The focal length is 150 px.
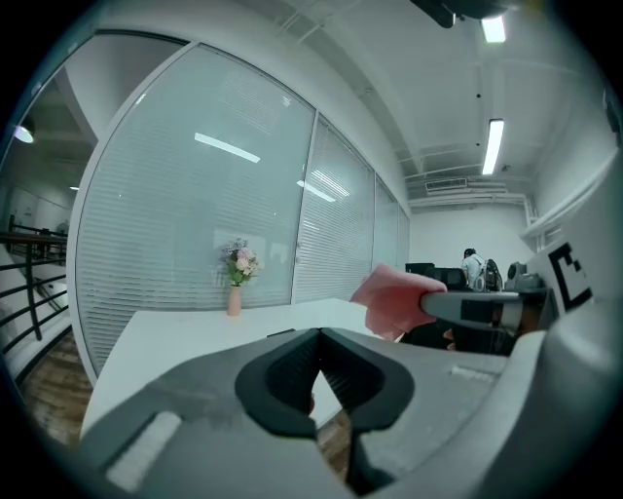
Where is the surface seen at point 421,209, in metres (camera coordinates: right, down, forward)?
(2.657, -1.055, 3.088)

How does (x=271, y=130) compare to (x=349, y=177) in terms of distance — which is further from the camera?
(x=349, y=177)

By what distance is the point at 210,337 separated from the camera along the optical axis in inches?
13.96

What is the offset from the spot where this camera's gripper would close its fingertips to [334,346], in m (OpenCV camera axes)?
(0.006, 0.010, -0.023)

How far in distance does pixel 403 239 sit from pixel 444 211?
4.785 ft

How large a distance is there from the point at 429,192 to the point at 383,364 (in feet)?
12.389

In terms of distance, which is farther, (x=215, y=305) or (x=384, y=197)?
(x=384, y=197)

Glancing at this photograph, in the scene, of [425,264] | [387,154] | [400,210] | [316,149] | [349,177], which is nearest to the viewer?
[316,149]

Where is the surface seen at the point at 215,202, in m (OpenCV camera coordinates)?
(-0.437, -0.221, 0.566)

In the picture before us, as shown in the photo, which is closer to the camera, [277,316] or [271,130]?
[277,316]

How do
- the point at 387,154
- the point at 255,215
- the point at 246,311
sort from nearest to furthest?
the point at 246,311 → the point at 255,215 → the point at 387,154

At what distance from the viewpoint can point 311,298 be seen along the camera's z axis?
980 mm

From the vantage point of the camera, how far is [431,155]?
2.168 metres

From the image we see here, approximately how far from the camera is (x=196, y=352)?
0.889 feet

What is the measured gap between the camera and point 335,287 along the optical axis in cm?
115.4

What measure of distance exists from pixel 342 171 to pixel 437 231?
3.032 metres

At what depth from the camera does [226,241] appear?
0.609 m

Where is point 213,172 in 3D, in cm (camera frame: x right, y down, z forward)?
(-45.5, -36.3, 54.4)

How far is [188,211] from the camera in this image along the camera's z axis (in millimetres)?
489

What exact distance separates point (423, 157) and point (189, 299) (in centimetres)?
393.7

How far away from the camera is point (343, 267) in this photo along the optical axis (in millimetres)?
1227

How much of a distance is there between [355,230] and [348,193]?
1.162ft

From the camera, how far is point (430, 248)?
9.282 ft

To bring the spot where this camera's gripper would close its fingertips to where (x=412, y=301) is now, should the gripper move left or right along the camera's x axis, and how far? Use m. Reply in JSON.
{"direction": "right", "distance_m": 0.107}

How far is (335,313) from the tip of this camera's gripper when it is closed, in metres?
0.720

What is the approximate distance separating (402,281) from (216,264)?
2.243ft

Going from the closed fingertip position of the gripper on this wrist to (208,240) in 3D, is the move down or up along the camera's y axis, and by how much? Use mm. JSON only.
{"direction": "up", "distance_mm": 103}
